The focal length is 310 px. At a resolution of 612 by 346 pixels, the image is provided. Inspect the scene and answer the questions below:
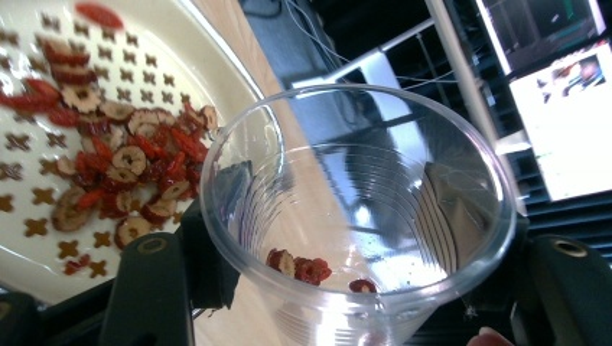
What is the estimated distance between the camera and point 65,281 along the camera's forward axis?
0.358ft

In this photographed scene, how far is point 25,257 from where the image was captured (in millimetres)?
104

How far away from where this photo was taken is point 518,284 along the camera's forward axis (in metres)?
0.068

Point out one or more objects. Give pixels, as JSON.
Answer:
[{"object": "clear plastic cup", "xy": [360, 216]}]

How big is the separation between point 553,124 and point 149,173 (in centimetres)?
183.4

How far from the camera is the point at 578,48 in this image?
136.8 cm

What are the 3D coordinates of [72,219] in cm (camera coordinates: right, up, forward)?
(-8.5, -1.7, 11.3)

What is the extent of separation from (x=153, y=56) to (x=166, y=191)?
7.9 centimetres

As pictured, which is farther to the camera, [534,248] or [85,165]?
[85,165]

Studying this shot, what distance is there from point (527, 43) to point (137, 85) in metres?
1.785

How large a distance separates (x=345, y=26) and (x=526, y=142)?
4.125 ft

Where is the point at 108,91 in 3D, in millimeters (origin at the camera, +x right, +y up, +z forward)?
(-89, 37, 141)

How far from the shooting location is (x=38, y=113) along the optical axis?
0.384 ft

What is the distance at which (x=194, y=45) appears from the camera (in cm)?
17.1

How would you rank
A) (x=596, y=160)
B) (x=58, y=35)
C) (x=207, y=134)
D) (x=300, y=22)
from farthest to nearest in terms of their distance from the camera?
1. (x=300, y=22)
2. (x=596, y=160)
3. (x=207, y=134)
4. (x=58, y=35)

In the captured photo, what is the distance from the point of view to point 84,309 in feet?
0.199

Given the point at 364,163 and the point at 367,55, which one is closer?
the point at 364,163

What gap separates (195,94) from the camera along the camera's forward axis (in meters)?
0.179
